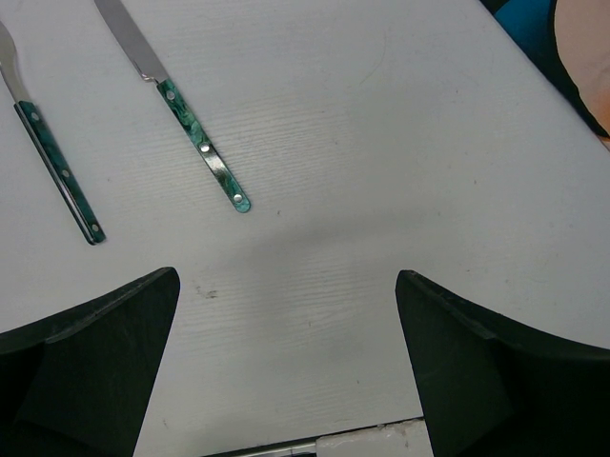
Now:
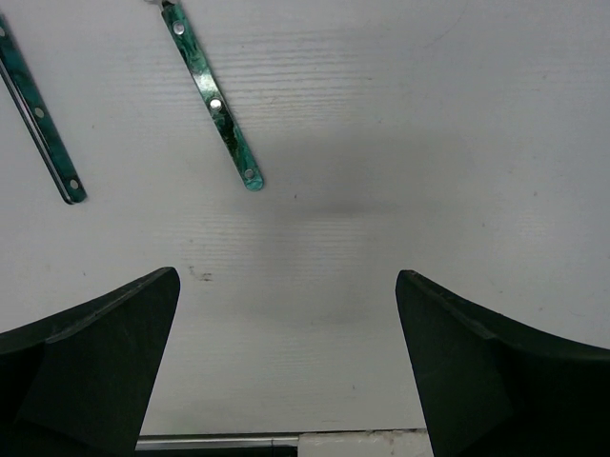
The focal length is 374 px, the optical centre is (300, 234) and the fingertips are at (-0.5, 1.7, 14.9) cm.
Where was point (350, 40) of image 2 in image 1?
[302, 86]
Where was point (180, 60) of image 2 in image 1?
[174, 119]
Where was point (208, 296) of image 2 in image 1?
[215, 312]
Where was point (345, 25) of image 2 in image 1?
[296, 76]
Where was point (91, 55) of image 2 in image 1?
[104, 125]
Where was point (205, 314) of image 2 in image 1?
[214, 330]
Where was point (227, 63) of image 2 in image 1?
[210, 116]
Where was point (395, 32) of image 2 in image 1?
[335, 76]
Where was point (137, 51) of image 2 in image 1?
[140, 117]
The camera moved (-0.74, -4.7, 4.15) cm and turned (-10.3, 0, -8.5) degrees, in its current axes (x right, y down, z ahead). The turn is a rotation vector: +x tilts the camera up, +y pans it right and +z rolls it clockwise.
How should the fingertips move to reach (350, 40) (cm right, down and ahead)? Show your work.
Match in image 1: (302, 86)
Lens distortion: small
With the camera's turn undone = (302, 86) rotated by (10.3, 0, 8.5) degrees = (331, 4)
Disparity in y = 4 - 40 = -36 px
Pixels from centre = 4 - 234 = -230 px
Depth = (focal length * move down - pixels from centre * move ahead) / disparity = (374 * (-4.7) - (-230) * 4.15) / (-36) = (-1757.8 - (-954.5)) / (-36) = -803.3 / (-36) = 22.3 cm
Right of the camera ≈ 3.0 cm
Down from the camera ≈ -11.7 cm
Offset = (right, down, depth) - fingertips = (3.0, -11.7, 22.3) - (-0.5, 1.7, 14.9) = (3.5, -13.4, 7.4) cm
Is that point where the fingertips would close? no
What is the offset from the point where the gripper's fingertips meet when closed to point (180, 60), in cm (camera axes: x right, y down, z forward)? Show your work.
Match in image 1: (174, 119)
Lens distortion: small
With the camera's turn undone = (174, 119) rotated by (10.3, 0, 8.5) degrees = (189, 21)
Disparity in y = 21 - 60 = -39 px
Pixels from centre = 21 - 234 = -213 px
Depth = (focal length * move down - pixels from centre * move ahead) / disparity = (374 * (-4.7) - (-213) * 4.15) / (-39) = (-1757.8 - (-883.95)) / (-39) = -873.85 / (-39) = 22.4 cm
Right of the camera ≈ -7.3 cm
Down from the camera ≈ -10.6 cm
Offset = (right, down, depth) - fingertips = (-7.3, -10.6, 22.4) - (-0.5, 1.7, 14.9) = (-6.8, -12.3, 7.5) cm
Is that point where the fingertips would close? no
